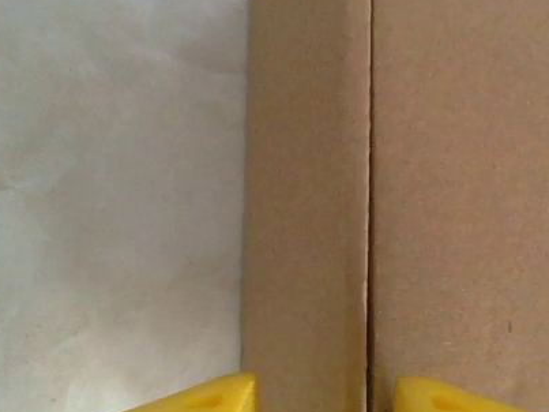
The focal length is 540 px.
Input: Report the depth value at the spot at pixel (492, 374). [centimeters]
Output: The depth is 10.1 centimeters.
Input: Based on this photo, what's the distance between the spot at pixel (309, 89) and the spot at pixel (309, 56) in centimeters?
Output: Best guess: 0.7 centimeters.
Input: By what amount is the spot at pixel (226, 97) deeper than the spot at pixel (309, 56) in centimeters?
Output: Depth difference is 2.9 centimeters.
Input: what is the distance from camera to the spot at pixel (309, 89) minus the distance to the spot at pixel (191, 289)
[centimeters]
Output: Something like -2.6 centimeters.
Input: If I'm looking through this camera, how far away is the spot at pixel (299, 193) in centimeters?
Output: Somewhere near 10.8 centimeters.
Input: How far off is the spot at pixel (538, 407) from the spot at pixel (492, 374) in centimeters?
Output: My estimate is 1.5 centimeters.
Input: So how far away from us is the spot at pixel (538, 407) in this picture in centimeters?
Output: Looks like 10.6 centimeters.
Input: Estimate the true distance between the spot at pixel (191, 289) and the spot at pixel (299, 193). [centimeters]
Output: Estimated: 4.1 centimeters.
